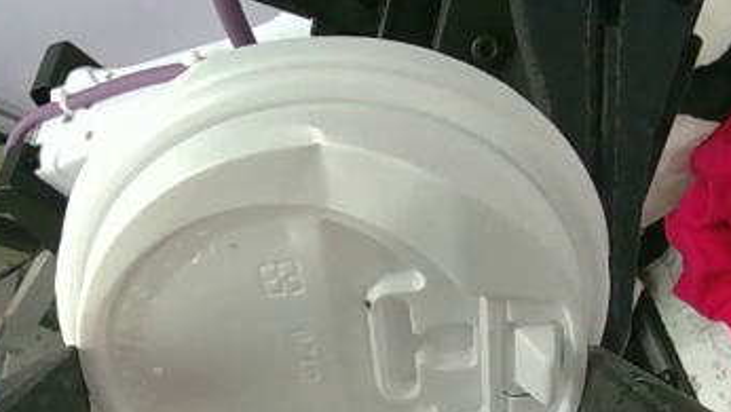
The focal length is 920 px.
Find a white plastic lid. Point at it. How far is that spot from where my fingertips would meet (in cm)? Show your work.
Where the fingertips would meet: at (328, 355), depth: about 14.9 cm
White plastic lid: at (334, 279), depth: about 12.6 cm
Forward = object depth - fingertip depth = 12.6 - 14.9 = -2.3 cm
Right of the fingertips: about 0.1 cm
Down from the fingertips: about -1.3 cm
Distance = sqrt(forward^2 + right^2 + down^2) = sqrt((-2.3)^2 + 0.1^2 + (-1.3)^2) = 2.6 cm
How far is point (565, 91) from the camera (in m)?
0.171
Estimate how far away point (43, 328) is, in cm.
90.7
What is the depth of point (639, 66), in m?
0.174
